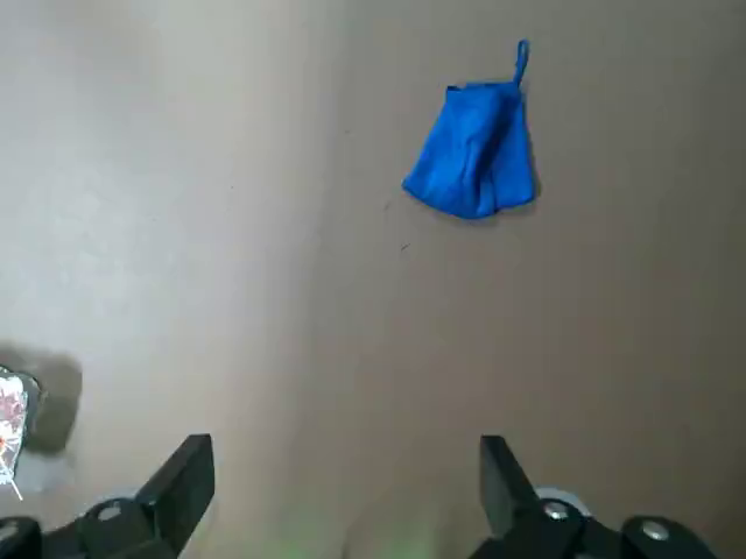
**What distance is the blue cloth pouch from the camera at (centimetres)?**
roughly 52.2 cm

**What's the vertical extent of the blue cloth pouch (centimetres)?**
roughly 2.6 cm

